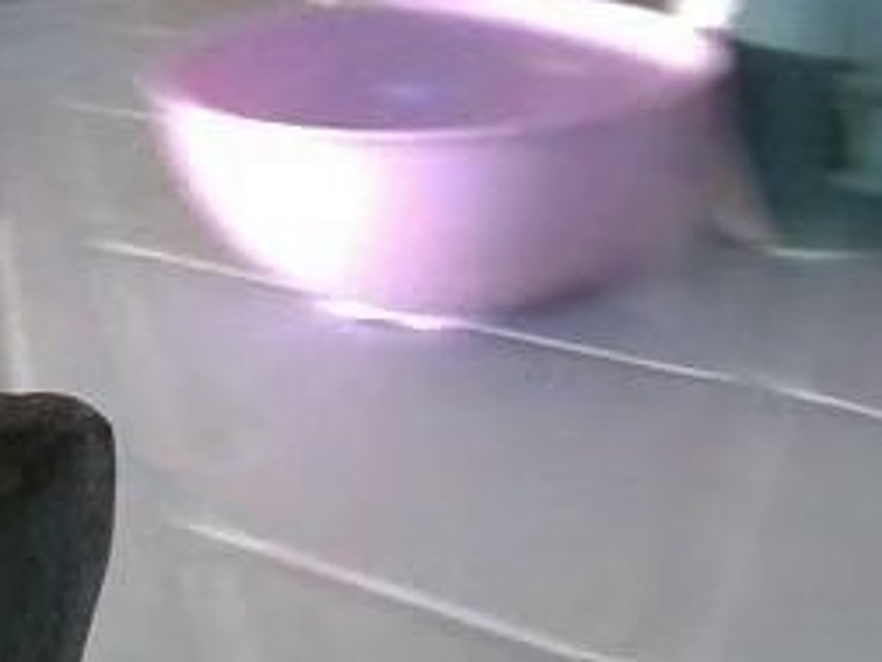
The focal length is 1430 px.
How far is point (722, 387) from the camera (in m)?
0.342
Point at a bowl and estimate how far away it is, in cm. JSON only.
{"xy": [435, 141], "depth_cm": 31.6}
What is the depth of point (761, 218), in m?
0.401
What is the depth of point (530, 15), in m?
0.414
